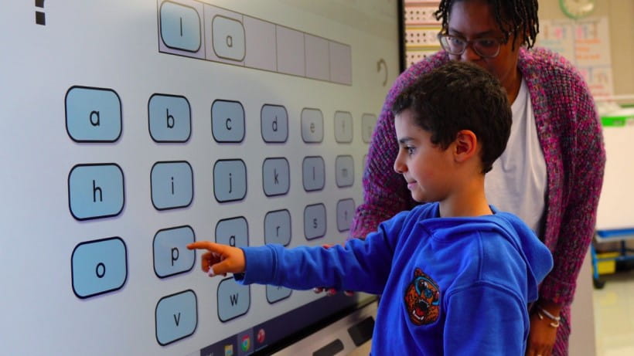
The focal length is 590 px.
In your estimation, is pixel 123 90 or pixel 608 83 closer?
pixel 123 90

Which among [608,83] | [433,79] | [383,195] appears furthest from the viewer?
[608,83]

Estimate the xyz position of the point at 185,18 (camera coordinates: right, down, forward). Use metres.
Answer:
(-0.18, -0.22, 0.80)

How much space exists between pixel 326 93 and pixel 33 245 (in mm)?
654

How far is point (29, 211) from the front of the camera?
589 mm

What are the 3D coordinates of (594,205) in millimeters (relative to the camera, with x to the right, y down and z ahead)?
(485, 47, 1023)

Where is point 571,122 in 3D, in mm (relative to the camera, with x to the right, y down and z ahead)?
(425, -93, 979)

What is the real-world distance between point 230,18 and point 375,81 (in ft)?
1.63

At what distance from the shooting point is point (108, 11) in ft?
2.23

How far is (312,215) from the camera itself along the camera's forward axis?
1097 mm

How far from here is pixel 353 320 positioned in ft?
3.95

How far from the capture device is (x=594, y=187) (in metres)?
1.01

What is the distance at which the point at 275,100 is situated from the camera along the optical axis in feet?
3.19

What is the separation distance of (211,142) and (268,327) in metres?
0.33

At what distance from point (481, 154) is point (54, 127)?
0.48 m

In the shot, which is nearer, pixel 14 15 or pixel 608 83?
pixel 14 15

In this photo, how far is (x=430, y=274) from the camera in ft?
2.21

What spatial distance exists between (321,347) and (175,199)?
18.0 inches

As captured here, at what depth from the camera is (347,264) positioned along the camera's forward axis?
81 centimetres

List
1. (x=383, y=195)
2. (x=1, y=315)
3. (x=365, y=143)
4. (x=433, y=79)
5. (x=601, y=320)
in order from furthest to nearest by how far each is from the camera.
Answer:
(x=601, y=320) → (x=365, y=143) → (x=383, y=195) → (x=433, y=79) → (x=1, y=315)

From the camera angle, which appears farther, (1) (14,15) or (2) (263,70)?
(2) (263,70)

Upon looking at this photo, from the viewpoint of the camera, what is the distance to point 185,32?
2.61 ft

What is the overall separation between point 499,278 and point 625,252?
364 cm
